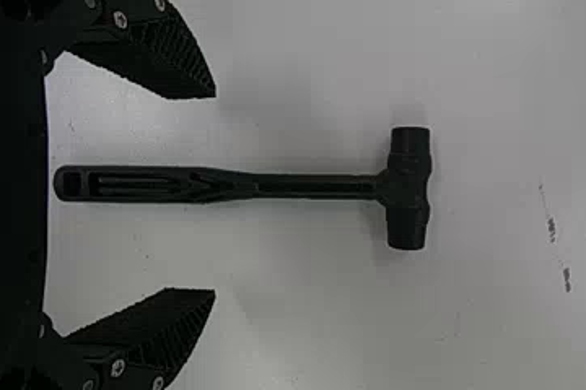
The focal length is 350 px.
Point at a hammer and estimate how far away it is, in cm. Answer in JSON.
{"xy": [103, 184], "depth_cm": 18.9}
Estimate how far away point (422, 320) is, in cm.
23.0
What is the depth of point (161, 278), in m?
0.21
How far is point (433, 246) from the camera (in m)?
0.23
